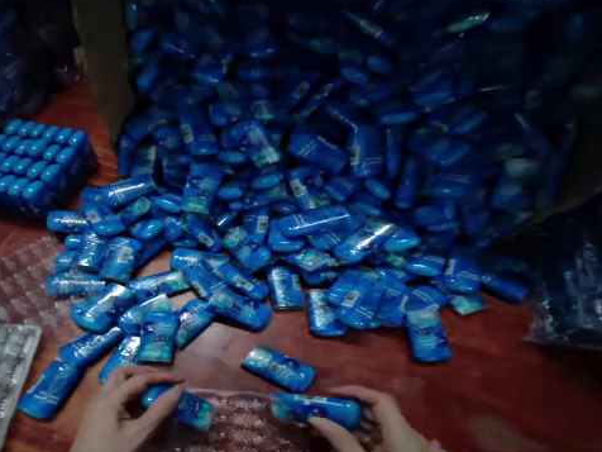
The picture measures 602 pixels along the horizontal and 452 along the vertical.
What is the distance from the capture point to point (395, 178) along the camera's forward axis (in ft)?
1.66

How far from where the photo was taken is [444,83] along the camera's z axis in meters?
0.49

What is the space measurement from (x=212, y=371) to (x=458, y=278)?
0.979 feet

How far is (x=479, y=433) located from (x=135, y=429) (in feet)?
1.08

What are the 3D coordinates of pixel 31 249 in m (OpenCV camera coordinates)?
(-0.325, 0.031, 0.423)

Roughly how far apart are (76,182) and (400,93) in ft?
1.34

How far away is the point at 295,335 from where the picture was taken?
0.43m

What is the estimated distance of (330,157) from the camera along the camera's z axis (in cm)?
49.7

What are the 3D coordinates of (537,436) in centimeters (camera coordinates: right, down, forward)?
(21.9, 26.7, 41.0)

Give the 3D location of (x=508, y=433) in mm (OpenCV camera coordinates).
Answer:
(193, 264, 406)

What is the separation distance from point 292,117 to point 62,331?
1.365 ft

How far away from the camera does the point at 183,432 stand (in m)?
0.33

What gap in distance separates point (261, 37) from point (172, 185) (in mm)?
237

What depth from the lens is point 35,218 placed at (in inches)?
17.89

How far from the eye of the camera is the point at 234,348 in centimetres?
40.3

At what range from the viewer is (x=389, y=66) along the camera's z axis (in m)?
0.50

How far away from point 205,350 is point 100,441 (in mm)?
174

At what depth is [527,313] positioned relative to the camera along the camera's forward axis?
20.11 inches
